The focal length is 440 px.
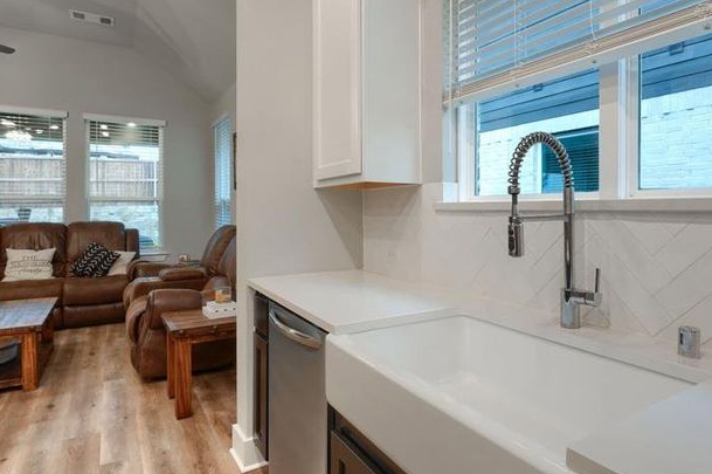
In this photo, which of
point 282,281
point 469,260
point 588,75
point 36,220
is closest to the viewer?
point 588,75

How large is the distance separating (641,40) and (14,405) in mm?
3661

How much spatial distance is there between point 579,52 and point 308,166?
4.38ft

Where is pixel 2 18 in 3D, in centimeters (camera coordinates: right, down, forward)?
(-388, -244, 510)

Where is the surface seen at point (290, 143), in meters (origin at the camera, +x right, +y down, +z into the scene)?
(-0.31, -0.46, 2.16)

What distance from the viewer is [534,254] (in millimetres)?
1373

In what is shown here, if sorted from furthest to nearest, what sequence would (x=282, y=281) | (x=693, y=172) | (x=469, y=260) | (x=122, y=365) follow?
(x=122, y=365) > (x=282, y=281) > (x=469, y=260) > (x=693, y=172)

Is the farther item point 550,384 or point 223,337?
point 223,337

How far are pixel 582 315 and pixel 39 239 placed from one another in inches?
219

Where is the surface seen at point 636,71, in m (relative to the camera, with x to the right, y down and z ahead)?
(0.79, -0.47, 1.17)

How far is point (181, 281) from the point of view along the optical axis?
4051 millimetres

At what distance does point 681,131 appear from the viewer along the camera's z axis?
1081 mm

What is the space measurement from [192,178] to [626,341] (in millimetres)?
6053

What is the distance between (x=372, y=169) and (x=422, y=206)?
29 centimetres

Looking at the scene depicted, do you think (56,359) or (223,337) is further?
(56,359)

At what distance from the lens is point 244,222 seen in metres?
2.11

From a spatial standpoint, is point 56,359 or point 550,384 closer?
point 550,384

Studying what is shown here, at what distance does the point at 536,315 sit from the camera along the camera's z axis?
132 centimetres

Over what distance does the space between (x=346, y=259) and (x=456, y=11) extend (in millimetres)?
1282

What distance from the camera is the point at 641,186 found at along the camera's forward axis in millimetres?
1167

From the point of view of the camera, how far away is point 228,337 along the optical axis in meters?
2.85

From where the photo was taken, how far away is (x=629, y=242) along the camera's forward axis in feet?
3.66

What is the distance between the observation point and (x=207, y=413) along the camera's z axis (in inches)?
108
